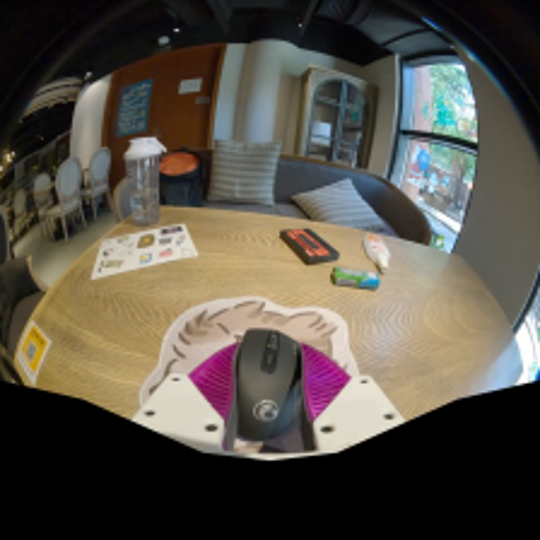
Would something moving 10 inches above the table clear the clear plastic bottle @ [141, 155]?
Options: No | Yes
Yes
